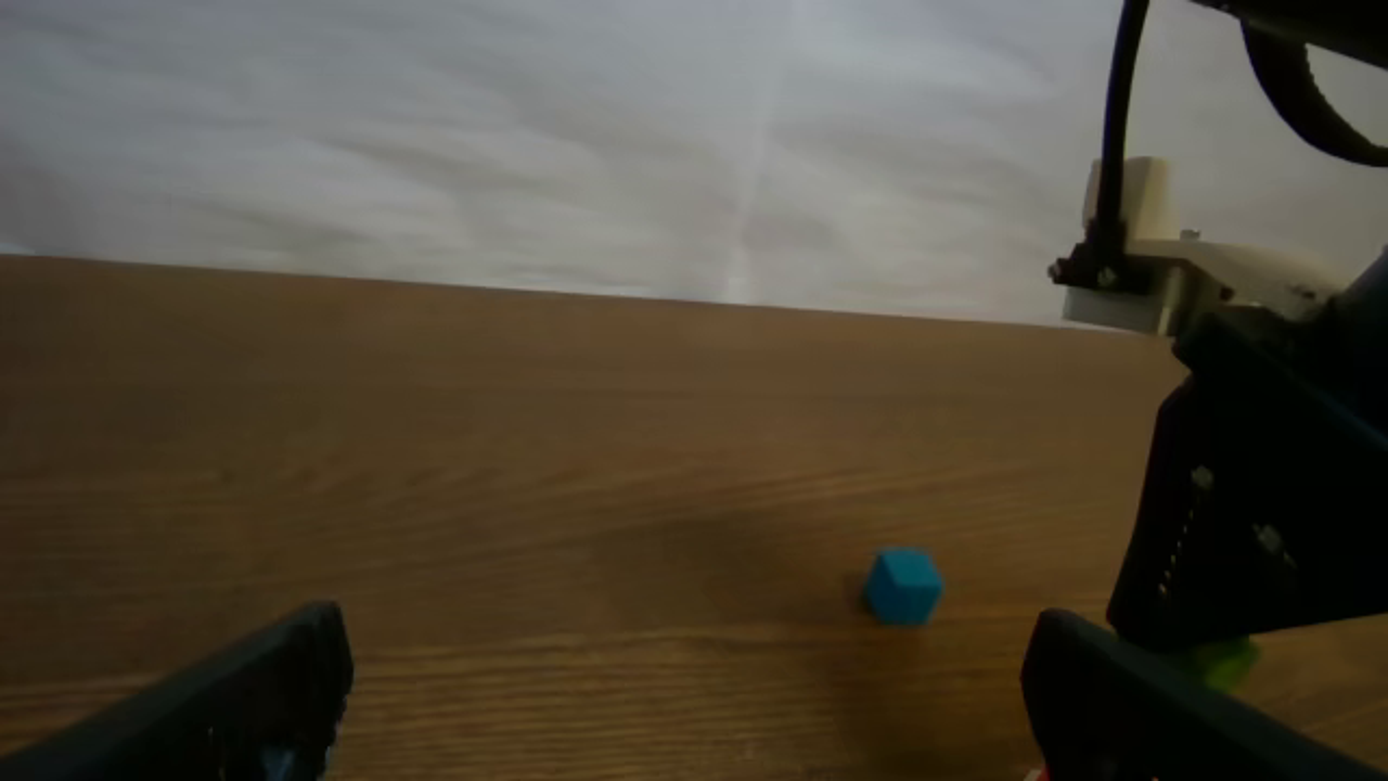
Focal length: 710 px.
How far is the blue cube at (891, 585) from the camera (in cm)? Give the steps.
Actual span ≈ 3.8 cm
Opposite edges: (864, 585), (942, 585)
Span in pixels = 942 - 864 = 78 px
Distance = focal length * actual span / span in pixels = 710 * 3.8 / 78 = 34.6 cm
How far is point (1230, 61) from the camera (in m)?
0.657
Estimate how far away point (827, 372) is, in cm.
59.2
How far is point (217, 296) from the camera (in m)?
0.516
